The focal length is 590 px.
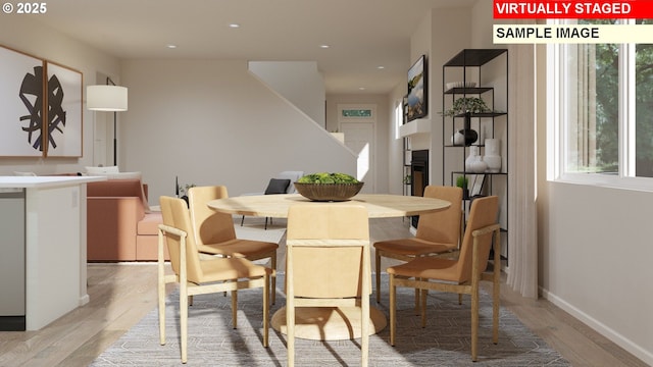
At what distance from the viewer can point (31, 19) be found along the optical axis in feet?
22.7

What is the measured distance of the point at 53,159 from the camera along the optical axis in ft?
24.9

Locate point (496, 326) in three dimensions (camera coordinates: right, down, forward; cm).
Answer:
(88, 74, 304)

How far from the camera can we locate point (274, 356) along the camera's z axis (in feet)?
9.42

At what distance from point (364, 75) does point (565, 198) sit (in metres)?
8.43

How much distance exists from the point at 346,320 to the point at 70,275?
184 centimetres

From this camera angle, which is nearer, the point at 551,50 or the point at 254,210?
the point at 254,210

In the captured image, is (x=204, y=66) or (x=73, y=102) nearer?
(x=73, y=102)

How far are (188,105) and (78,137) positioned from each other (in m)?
2.27

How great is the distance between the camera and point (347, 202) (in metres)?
3.40

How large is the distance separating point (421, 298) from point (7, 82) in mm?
5332

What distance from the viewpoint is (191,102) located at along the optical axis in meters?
10.0

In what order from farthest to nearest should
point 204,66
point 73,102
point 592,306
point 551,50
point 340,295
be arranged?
1. point 204,66
2. point 73,102
3. point 551,50
4. point 592,306
5. point 340,295

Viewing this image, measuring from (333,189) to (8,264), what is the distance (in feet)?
6.31

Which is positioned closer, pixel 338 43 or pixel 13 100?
pixel 13 100

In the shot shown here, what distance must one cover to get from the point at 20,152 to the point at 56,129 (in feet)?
2.95

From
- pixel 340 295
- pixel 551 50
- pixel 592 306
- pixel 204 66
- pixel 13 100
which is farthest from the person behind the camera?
pixel 204 66

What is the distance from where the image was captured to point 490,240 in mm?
3008

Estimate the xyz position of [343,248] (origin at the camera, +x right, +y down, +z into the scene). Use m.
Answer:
(0.07, 0.28, 2.56)

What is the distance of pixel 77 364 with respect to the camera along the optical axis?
9.09 feet

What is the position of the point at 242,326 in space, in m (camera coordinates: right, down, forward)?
(-0.49, 0.83, 3.38)

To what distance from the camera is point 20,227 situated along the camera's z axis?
338 cm

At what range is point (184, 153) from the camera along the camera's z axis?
10070mm
